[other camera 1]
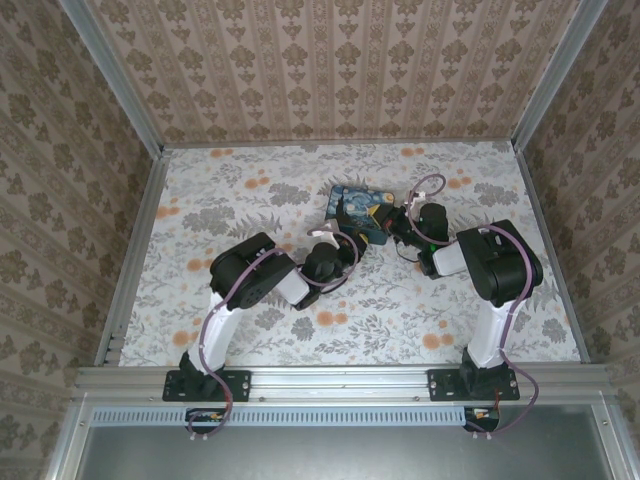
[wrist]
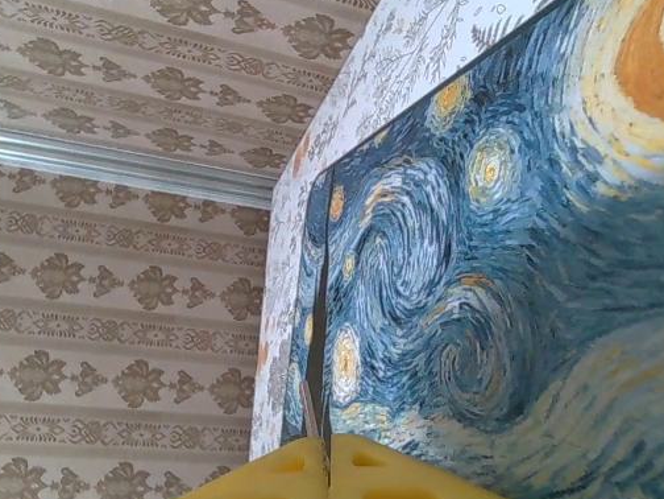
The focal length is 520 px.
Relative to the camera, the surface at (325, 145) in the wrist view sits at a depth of 520 millimeters.
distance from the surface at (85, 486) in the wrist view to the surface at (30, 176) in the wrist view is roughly 454 millimeters
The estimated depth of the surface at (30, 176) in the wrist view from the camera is 760 millimeters.
